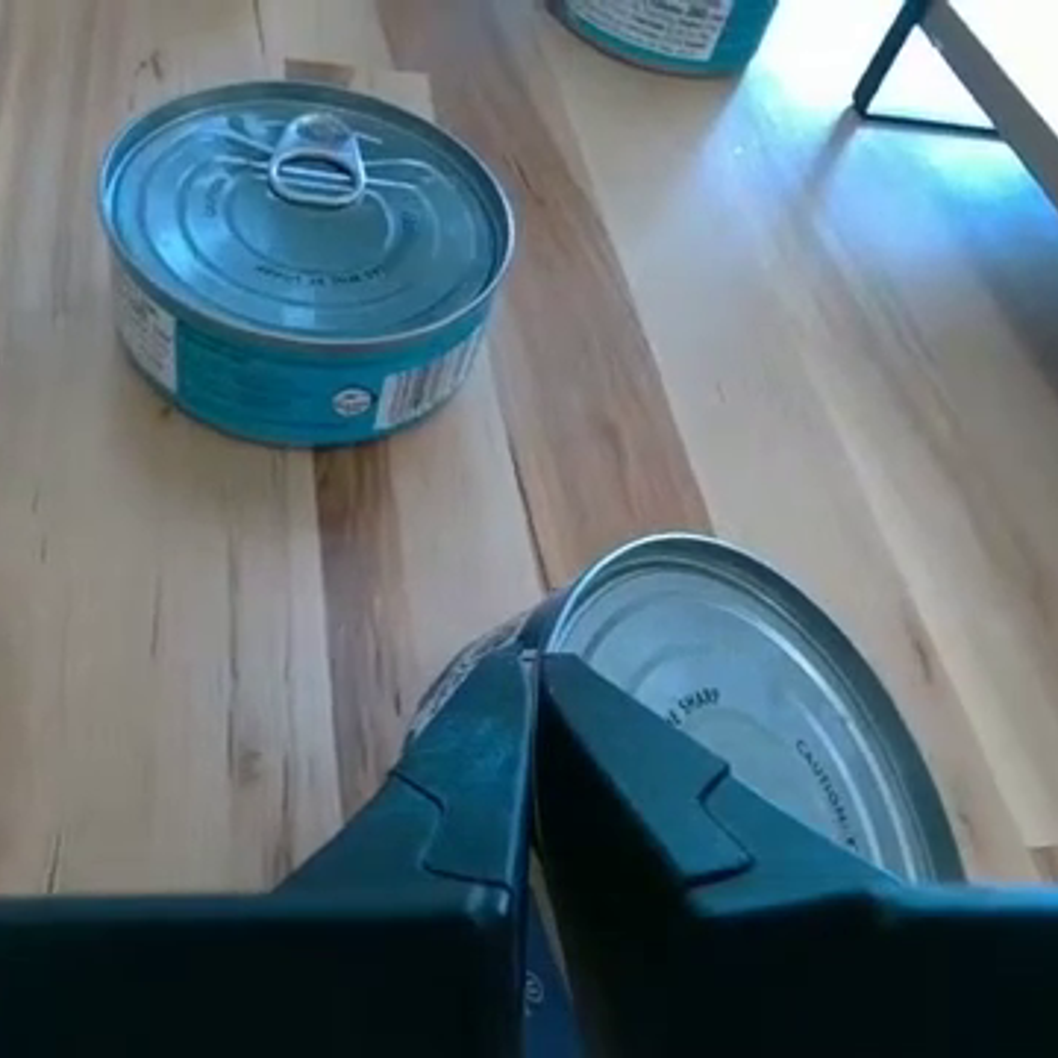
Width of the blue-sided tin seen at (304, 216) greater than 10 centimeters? No
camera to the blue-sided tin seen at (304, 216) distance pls About 20.3 centimeters.
